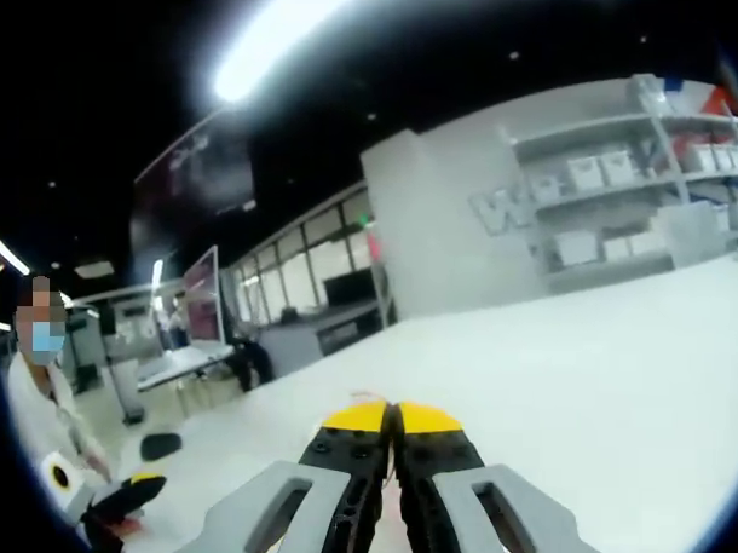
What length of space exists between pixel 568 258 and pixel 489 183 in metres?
1.121

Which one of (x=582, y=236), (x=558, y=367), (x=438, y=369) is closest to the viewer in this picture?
(x=558, y=367)

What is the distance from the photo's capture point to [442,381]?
17.11 inches

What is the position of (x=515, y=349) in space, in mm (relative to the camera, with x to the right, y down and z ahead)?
(314, 155, 468)

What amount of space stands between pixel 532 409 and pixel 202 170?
863 mm

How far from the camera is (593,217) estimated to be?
5.529 feet

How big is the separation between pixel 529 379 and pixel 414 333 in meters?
0.574

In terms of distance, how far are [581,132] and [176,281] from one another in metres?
6.012

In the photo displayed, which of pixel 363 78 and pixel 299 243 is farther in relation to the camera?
pixel 299 243

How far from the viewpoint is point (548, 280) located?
199.0cm

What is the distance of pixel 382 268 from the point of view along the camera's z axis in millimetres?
2895

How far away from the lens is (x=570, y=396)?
23.4 cm

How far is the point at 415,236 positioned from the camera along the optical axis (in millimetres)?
2747

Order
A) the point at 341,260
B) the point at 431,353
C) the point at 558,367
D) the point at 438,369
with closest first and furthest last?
the point at 558,367 → the point at 438,369 → the point at 431,353 → the point at 341,260

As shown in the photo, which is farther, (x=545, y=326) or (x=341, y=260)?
(x=341, y=260)

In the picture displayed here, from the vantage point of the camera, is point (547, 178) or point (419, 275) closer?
point (547, 178)

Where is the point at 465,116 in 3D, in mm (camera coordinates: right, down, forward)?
(1050, -1827, 2339)

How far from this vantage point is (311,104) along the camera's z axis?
2.085 meters

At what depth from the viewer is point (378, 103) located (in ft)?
7.235

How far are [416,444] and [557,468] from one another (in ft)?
0.691

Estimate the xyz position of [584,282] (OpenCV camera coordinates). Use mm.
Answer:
(1843, 34, 1619)

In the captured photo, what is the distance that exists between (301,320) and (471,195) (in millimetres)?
2203

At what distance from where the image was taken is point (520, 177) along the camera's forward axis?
1.640 meters
